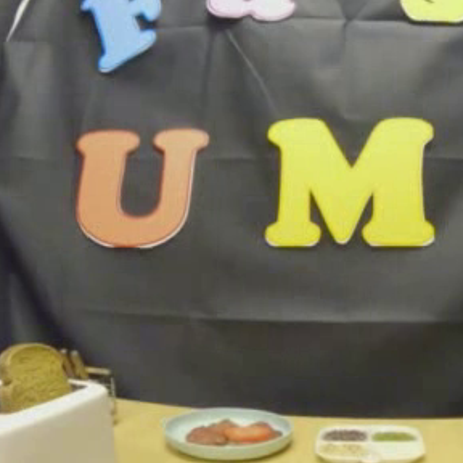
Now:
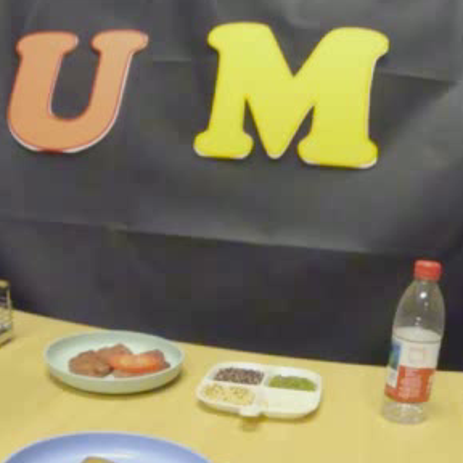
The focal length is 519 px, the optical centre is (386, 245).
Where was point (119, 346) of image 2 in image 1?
[226, 421]
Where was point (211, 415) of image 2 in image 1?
out of view
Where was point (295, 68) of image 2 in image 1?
[351, 159]
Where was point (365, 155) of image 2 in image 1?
[424, 234]
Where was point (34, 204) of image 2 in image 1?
[112, 298]
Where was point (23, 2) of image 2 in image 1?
[76, 99]
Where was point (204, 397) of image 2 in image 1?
[324, 454]
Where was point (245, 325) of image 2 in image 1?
[331, 395]
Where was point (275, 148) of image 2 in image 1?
[342, 234]
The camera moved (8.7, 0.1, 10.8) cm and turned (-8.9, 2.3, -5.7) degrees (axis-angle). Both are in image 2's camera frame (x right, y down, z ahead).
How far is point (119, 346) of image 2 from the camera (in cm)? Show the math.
Match in image 1: (226, 421)
Lens distortion: too large to triangulate
Depth by eye ≈ 70.2 cm
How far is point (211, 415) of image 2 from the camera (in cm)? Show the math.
Match in image 1: out of view, so can't triangulate
Depth by eye ≈ 56.8 cm
